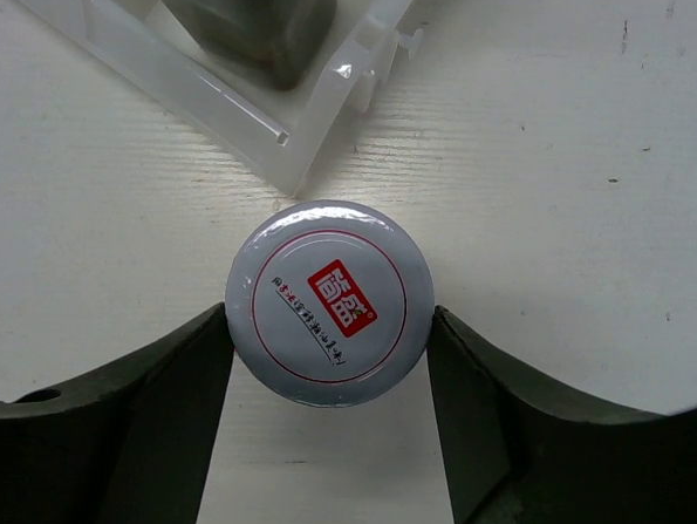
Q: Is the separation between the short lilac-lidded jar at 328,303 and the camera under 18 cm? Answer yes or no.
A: Yes.
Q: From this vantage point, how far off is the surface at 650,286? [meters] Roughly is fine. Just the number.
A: 0.23
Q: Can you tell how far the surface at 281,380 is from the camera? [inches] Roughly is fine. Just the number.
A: 5
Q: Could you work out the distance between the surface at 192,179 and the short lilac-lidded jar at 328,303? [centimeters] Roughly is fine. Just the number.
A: 13
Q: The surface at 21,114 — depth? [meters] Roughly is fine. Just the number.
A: 0.22
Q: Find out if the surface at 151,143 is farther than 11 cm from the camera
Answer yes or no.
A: Yes.
